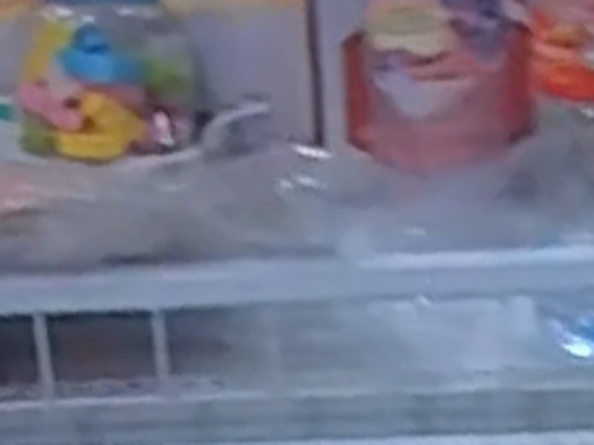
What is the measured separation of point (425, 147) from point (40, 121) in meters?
0.20

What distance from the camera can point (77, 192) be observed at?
0.69 metres

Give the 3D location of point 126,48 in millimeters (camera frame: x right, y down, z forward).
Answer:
(-92, -94, 879)

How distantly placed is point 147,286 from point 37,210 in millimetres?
60

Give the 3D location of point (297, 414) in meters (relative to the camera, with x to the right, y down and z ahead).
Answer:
(0.000, 0.086, 0.731)

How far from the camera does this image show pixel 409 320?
0.74m

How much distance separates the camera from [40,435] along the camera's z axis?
0.74 meters

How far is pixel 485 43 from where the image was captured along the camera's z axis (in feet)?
2.55

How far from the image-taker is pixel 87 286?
702mm

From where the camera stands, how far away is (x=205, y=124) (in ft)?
2.99

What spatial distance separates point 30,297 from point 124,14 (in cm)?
22.9

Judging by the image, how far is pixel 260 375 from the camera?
29.08 inches

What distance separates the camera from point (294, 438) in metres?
0.72

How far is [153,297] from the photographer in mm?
710

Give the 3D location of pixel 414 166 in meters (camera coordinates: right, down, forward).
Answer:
(0.062, -0.030, 0.871)
